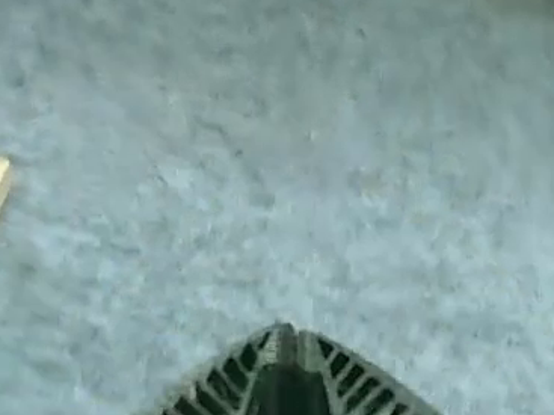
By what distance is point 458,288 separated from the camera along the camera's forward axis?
0.746 ft

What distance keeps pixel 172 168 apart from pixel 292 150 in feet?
0.15

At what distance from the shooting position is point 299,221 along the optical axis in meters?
0.23

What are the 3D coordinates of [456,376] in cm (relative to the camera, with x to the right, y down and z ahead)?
(5.6, 5.2, 20.6)

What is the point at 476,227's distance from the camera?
246 mm

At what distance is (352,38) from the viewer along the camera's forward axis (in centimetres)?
30.7

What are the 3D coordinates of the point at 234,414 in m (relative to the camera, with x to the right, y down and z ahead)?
(-0.006, 0.030, 0.101)

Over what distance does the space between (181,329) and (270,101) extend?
0.11m

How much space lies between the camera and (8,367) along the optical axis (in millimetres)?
188

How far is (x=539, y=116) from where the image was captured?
0.29 metres

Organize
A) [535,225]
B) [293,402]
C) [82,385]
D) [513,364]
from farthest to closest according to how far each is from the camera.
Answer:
1. [535,225]
2. [513,364]
3. [82,385]
4. [293,402]

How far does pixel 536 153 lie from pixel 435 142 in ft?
0.15

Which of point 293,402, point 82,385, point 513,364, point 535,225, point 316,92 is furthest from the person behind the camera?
point 316,92

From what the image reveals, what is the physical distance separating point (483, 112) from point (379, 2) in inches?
3.21

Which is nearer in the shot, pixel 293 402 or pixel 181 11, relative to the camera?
pixel 293 402

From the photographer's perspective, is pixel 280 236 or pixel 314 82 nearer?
pixel 280 236

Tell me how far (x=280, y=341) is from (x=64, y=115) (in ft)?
0.53

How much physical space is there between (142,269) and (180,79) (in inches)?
3.53

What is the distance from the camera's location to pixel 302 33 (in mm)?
302

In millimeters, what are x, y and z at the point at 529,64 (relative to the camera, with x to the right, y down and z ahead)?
(121, -69, 318)

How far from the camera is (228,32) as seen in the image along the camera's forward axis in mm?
294

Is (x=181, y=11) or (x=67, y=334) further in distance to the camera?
(x=181, y=11)

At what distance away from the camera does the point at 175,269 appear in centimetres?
21.5
